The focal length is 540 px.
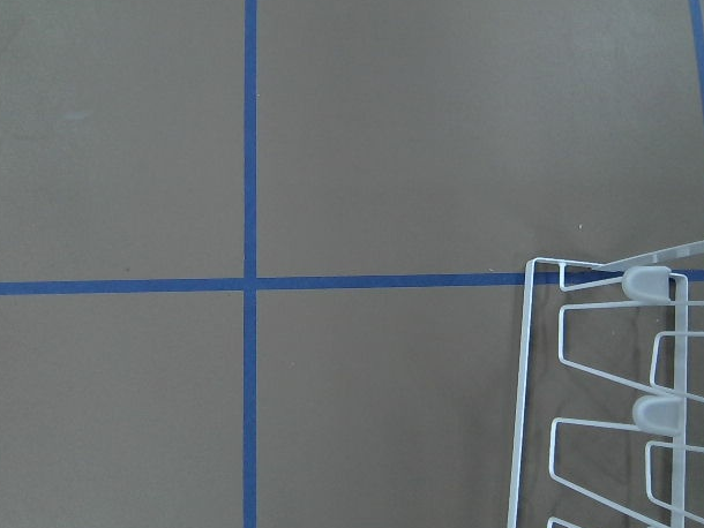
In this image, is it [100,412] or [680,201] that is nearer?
[100,412]

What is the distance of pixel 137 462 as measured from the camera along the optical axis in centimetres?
41.3

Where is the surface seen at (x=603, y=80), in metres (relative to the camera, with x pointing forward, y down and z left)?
(0.472, -0.163, -0.222)

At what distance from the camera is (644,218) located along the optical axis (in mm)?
458

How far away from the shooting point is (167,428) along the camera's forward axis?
41.8cm

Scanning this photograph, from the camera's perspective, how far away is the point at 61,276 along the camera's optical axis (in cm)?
42.8

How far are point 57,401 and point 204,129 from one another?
0.246 meters

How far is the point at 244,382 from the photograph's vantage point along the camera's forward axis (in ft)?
1.393

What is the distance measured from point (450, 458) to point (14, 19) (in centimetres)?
51.6

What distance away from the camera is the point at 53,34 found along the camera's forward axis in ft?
1.486

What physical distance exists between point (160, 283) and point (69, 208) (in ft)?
0.319

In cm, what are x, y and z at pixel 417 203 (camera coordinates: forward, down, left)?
(45.0, -5.1, -5.5)

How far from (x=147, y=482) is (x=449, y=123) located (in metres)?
0.379

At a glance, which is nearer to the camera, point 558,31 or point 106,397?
point 106,397

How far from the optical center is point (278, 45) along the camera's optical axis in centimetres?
46.1

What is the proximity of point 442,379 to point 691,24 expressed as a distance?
39.4 centimetres

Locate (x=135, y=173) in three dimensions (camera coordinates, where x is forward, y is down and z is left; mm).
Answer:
(441, -75, 178)

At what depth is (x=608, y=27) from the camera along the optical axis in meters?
0.479

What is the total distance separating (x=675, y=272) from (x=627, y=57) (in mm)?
196

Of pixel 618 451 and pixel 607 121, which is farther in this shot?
pixel 607 121

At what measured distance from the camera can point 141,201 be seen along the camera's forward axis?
1.439 ft
